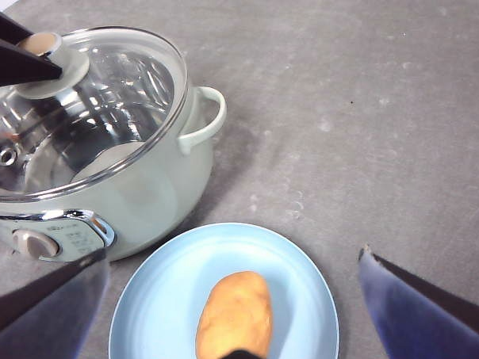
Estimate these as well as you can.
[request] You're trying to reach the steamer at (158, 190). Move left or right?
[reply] left
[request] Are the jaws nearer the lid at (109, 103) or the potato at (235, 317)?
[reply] potato
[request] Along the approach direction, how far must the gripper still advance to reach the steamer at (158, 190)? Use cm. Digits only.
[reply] 19
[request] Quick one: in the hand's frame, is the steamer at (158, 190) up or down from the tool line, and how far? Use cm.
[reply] down by 5
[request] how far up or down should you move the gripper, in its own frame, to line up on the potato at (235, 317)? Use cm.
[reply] down by 12
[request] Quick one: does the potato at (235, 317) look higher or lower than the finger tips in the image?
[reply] lower
